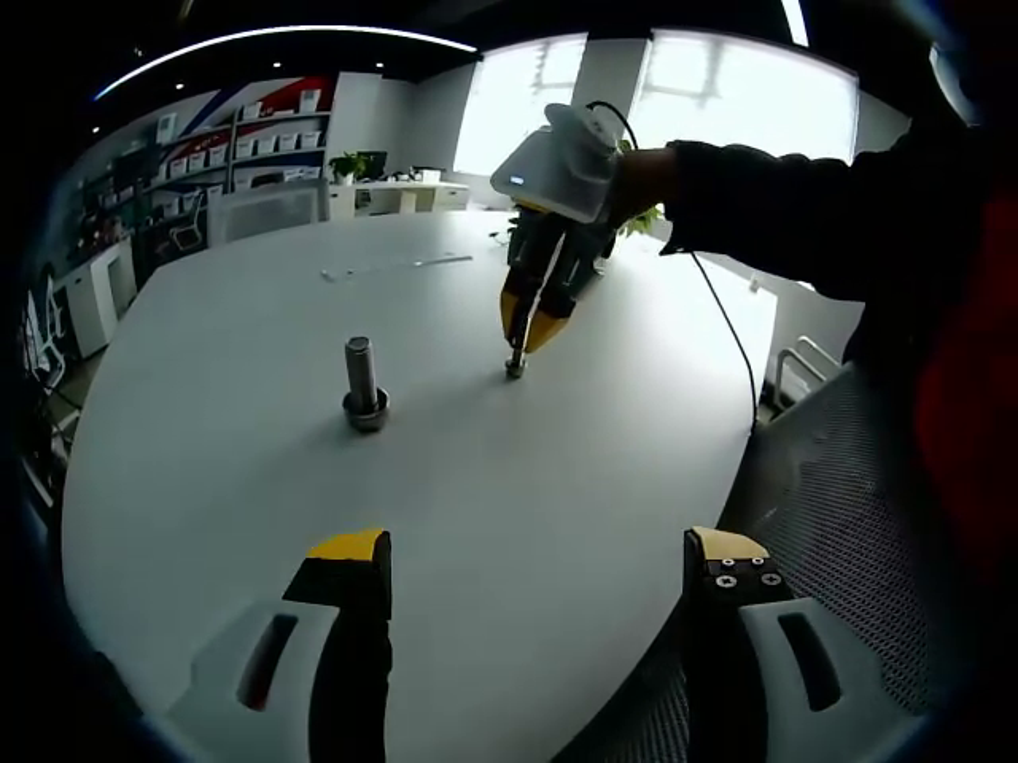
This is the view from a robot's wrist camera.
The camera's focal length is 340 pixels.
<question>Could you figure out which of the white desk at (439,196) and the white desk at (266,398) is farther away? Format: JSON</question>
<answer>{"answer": "white desk at (439,196)"}</answer>
